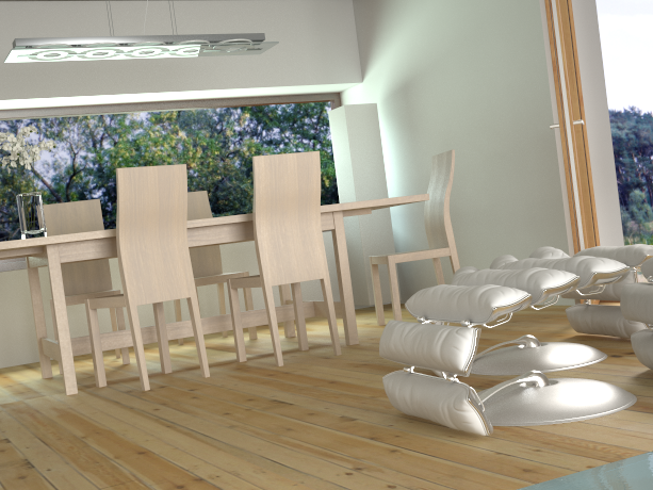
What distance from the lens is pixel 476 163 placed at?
6371 mm

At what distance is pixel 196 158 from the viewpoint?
24.3 feet

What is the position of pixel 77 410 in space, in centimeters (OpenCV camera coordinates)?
(-105, 69, 392)

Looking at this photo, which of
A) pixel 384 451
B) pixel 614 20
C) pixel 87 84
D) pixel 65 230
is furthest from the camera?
pixel 614 20

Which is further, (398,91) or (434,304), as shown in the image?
(398,91)

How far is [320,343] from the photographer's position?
5323 millimetres

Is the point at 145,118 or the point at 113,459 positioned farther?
the point at 145,118

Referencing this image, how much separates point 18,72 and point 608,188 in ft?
13.0

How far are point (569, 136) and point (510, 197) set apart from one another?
130 centimetres

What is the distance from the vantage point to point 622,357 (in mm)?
3553

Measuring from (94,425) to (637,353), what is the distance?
1.96 metres

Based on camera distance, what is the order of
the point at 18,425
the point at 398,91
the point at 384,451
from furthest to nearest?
the point at 398,91
the point at 18,425
the point at 384,451

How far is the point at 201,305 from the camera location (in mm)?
6906

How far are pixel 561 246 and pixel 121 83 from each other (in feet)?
10.7

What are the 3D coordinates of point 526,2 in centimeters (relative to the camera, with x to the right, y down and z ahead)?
(120, -146, 575)

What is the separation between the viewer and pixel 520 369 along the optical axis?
3.47 metres

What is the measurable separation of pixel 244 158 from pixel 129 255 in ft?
11.0

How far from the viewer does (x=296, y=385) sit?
3873 millimetres

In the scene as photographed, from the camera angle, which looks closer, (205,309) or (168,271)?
(168,271)

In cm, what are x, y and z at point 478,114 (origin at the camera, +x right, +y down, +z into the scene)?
(101, -86, 629)

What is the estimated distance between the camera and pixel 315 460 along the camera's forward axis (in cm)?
250

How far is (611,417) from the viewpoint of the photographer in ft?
8.47

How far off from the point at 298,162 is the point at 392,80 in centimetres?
279
